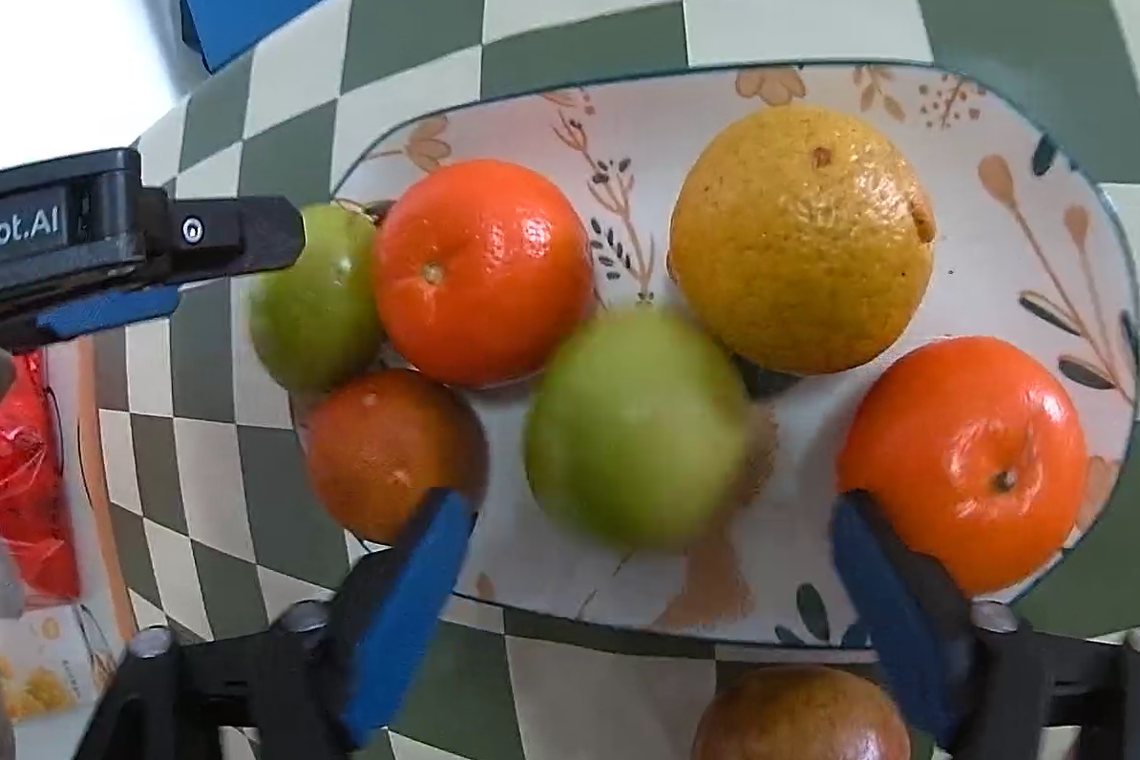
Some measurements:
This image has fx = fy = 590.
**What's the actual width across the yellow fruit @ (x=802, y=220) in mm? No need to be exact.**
about 56 mm

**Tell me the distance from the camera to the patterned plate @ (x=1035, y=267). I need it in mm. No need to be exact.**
about 137 mm

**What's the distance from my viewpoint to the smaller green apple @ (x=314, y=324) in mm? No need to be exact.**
about 156 mm

